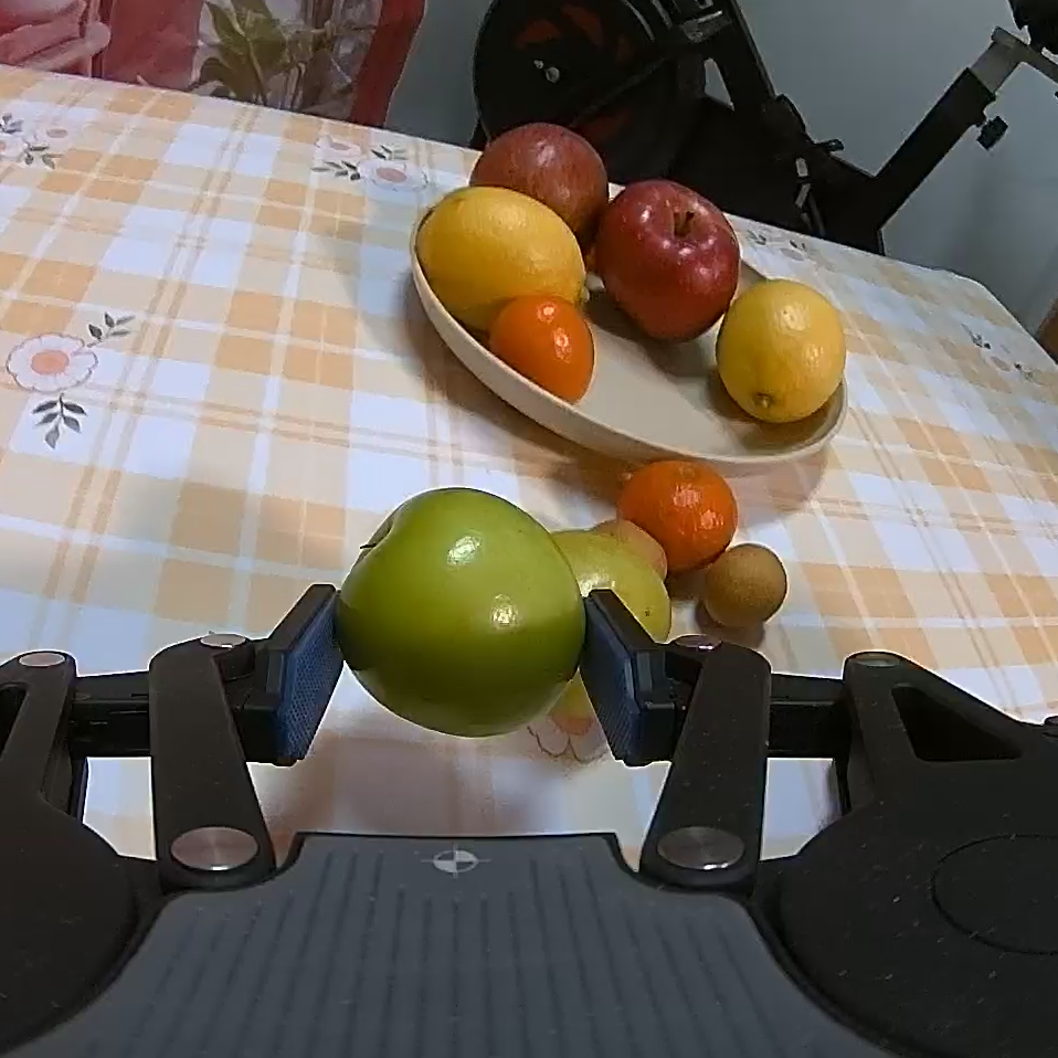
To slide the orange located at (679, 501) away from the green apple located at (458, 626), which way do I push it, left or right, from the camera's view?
Right
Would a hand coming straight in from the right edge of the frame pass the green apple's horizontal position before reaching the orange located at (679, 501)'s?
No
